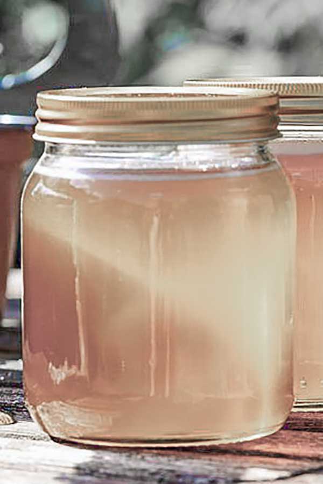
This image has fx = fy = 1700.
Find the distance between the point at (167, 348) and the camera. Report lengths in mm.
547
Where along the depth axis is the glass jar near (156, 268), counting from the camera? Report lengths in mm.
545
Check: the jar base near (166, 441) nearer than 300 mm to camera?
nope
